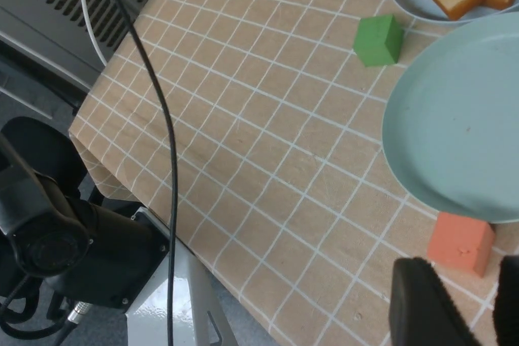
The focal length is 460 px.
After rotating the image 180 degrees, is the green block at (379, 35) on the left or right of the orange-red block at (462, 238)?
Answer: right
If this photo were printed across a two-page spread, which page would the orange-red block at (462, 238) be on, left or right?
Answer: right
